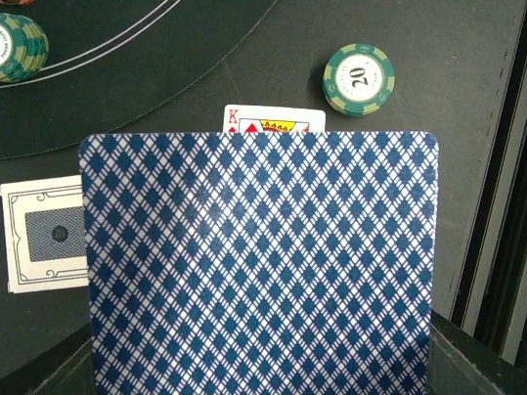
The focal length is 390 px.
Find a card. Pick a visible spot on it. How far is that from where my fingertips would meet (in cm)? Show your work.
Where the fingertips would meet: at (268, 319), depth ≈ 9.6 cm
Card: at (243, 119), depth ≈ 23.5 cm
Forward = object depth − fingertip depth = 23.5 − 9.6 = 13.9 cm
Right of the fingertips ≈ -1.4 cm
Down from the fingertips ≈ -7.4 cm
Straight-line distance = √(forward² + right² + down²) = √(13.9² + (-1.4)² + (-7.4)²) = 15.8 cm
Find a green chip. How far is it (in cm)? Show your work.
Position in the image: (359, 73)
Opposite edges: (358, 44), (358, 115)
Apparent size = 115 − 44 = 71 px
Physical size ≈ 4.1 cm
Depth = focal length × physical size ÷ apparent size = 390 × 4.1 ÷ 71 = 22.5 cm
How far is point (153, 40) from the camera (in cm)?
23.6
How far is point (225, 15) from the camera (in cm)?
23.4
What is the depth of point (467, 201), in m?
0.233
